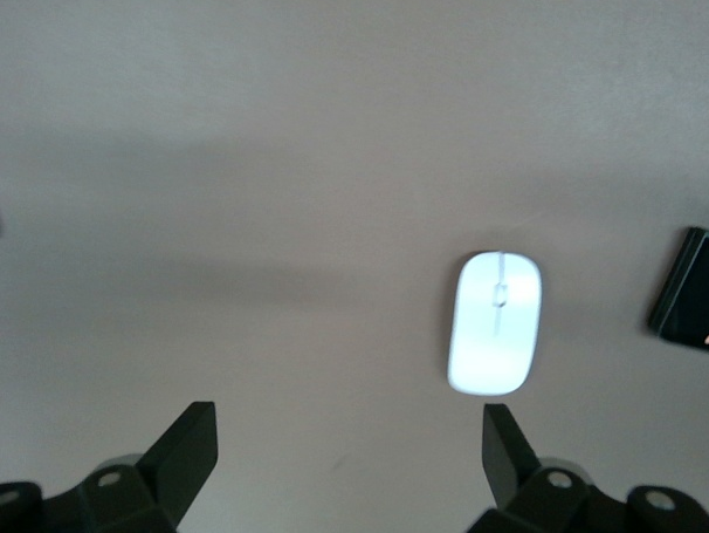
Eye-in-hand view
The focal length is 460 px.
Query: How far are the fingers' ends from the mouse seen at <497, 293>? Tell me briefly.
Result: Distance from the claw tips to the mouse seen at <497, 293> is estimated at 173 millimetres.
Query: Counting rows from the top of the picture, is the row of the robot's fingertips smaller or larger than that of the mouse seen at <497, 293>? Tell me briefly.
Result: The row number is larger for the robot's fingertips.
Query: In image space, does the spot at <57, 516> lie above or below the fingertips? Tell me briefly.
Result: The spot at <57, 516> appears below the fingertips in the frame.
